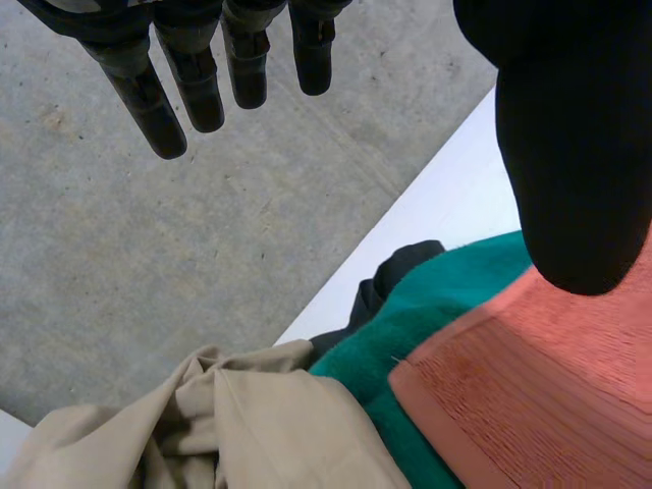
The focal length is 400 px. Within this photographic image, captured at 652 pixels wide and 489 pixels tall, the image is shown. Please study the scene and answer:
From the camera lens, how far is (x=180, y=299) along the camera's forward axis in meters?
0.56

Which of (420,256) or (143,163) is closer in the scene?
(420,256)

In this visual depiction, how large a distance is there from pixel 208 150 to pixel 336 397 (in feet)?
1.43

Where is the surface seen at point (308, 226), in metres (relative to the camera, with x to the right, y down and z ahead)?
(-0.028, -0.032, 0.595)

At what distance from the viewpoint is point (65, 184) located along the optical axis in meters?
0.50

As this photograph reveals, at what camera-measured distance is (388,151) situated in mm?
617

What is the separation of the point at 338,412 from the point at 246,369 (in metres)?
0.13

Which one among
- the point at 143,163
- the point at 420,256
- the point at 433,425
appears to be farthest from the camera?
the point at 143,163

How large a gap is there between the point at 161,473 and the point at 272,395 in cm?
7.3

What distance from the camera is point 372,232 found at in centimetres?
60.7

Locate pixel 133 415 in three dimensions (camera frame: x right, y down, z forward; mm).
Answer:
(-111, 97, 229)

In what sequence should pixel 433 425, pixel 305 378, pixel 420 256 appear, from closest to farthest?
pixel 433 425, pixel 305 378, pixel 420 256

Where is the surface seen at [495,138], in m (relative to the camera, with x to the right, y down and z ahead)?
(0.211, -0.138, 0.498)

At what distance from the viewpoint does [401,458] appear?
0.578ft

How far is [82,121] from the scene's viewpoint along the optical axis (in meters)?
0.50

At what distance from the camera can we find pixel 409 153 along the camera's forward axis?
62.7 cm

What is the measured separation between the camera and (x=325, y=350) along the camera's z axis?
14.10 inches

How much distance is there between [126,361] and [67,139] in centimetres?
29.9

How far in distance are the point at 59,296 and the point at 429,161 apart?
56.1 cm

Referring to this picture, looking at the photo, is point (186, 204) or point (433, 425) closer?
point (433, 425)

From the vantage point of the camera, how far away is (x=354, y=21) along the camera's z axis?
1.909ft

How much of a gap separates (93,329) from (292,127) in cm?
38.7
